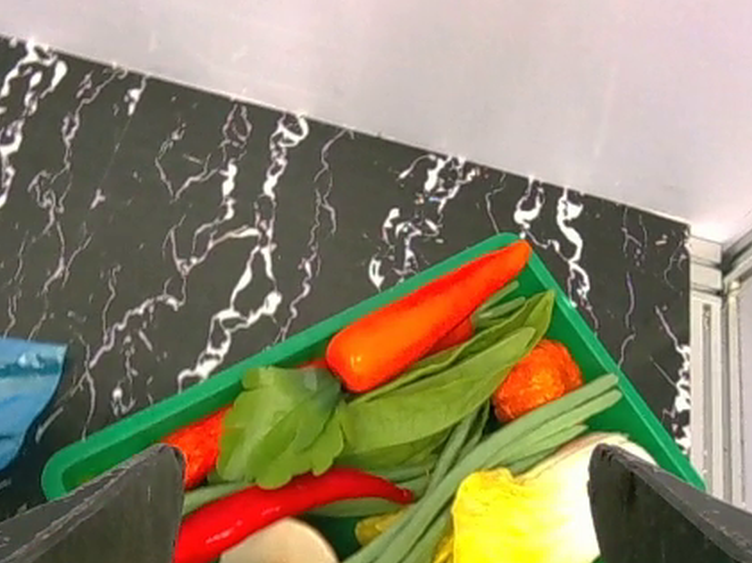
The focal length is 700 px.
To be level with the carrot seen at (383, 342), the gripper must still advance 23.3 centimetres.
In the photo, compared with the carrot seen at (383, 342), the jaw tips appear lower.
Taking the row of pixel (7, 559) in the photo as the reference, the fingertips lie above it.
